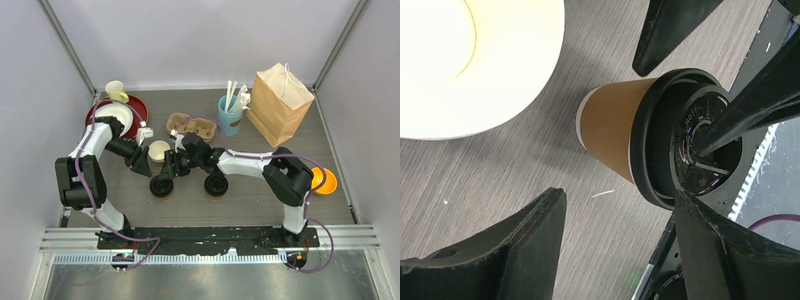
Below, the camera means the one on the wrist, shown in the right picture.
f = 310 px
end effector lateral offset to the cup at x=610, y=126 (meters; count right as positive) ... -0.006
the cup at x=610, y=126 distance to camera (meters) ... 0.191
